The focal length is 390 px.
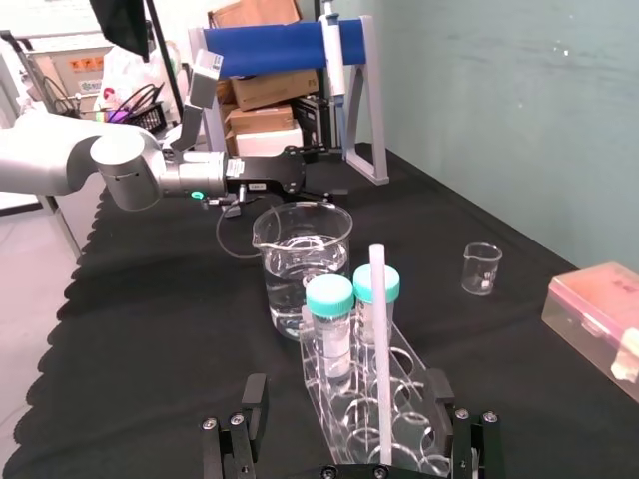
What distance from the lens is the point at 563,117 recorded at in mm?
764

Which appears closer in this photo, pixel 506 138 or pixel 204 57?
pixel 204 57

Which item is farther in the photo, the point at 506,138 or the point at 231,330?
the point at 506,138

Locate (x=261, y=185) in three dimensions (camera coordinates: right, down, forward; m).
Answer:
(-0.077, -0.075, 0.483)

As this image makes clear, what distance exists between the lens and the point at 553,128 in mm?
791

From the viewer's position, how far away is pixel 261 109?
1902mm

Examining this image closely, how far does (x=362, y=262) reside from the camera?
528mm

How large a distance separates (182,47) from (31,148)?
7.348 ft

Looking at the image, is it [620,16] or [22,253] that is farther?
[22,253]

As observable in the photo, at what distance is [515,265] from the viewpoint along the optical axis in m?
0.504

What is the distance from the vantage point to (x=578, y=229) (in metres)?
0.790

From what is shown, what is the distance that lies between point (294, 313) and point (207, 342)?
0.102 m

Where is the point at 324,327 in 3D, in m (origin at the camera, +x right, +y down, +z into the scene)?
(0.001, 0.059, 0.284)

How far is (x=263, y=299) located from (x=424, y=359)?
0.196 m

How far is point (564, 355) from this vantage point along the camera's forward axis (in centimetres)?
37.7

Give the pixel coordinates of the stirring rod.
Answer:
[379,349]

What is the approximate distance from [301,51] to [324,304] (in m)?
0.497

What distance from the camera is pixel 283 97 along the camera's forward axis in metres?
1.901
